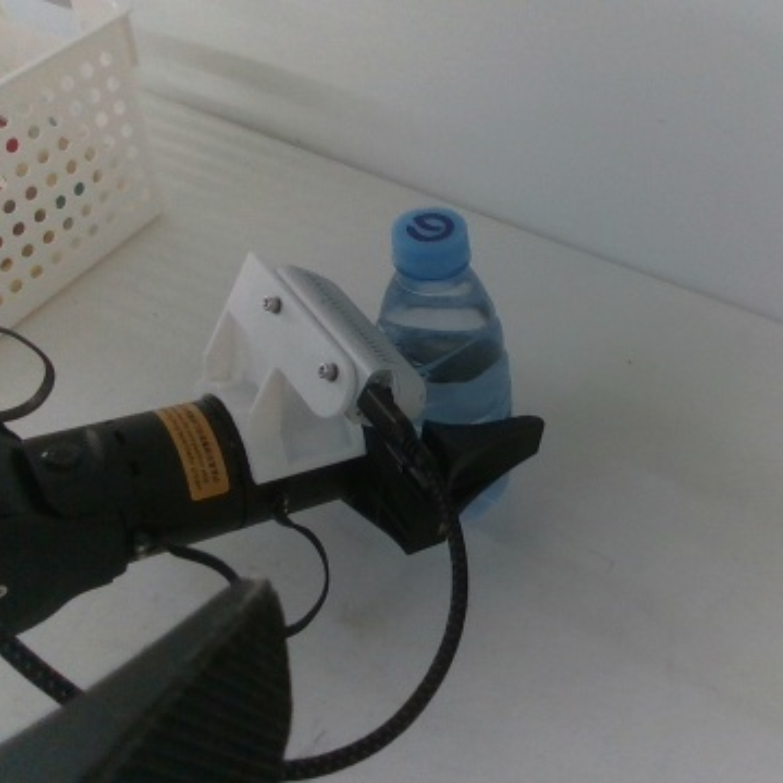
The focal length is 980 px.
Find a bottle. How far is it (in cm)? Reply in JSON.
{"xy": [440, 325], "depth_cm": 42.0}
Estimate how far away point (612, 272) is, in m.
0.66
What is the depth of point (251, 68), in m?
0.72
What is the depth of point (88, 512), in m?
0.35
